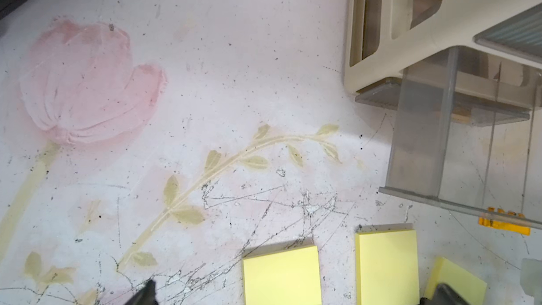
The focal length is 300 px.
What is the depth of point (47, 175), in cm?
24.8
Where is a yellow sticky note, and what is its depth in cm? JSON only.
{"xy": [280, 275], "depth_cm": 29.3}
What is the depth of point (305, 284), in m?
0.300
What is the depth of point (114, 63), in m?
0.273
